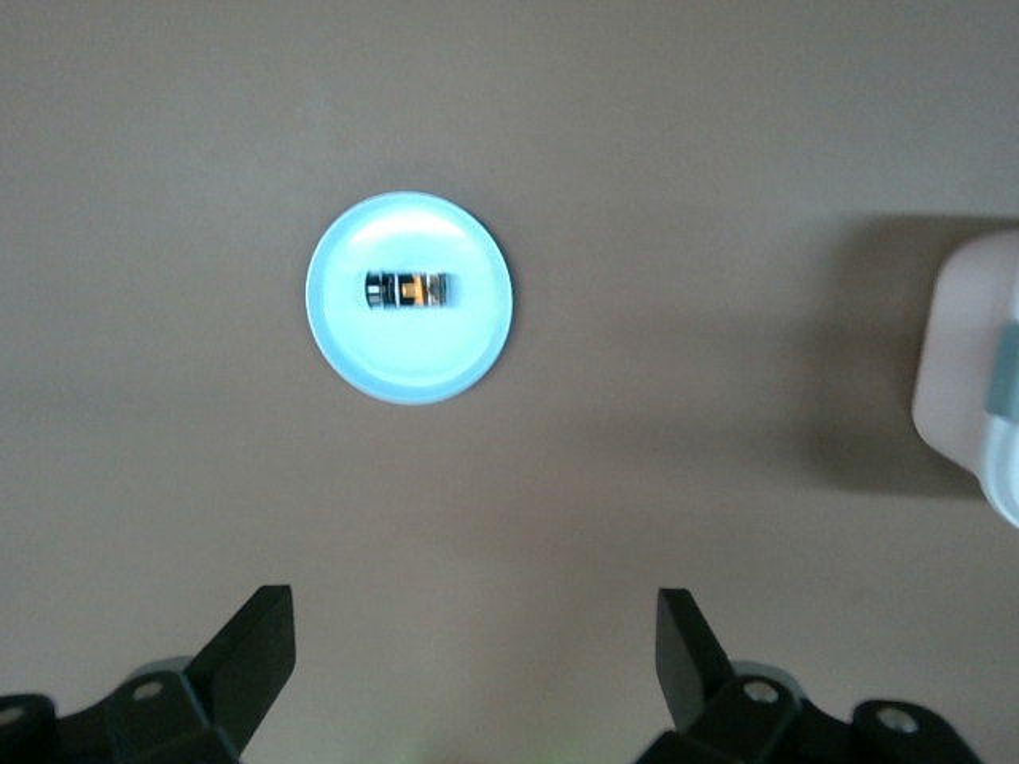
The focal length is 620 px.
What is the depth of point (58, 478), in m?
0.62
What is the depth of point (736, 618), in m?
0.62
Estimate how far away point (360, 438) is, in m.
0.60
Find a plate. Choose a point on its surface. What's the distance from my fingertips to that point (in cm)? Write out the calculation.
Where the fingertips would meet: at (475, 622), depth: about 16.4 cm
Plate: at (411, 363), depth: about 57.5 cm
Forward = object depth - fingertip depth = 57.5 - 16.4 = 41.1 cm
Right of the fingertips: about -8.5 cm
Down from the fingertips: about -8.6 cm
Straight-line distance = sqrt(forward^2 + right^2 + down^2) = sqrt(41.1^2 + (-8.5)^2 + (-8.6)^2) = 42.8 cm
